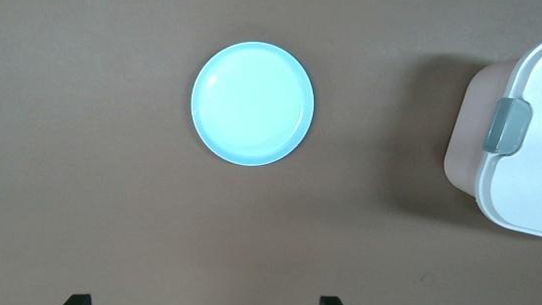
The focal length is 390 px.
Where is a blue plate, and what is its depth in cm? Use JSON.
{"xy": [251, 97], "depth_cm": 59.3}
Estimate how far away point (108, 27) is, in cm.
58.4
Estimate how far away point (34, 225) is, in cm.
65.1
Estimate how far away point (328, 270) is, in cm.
65.4
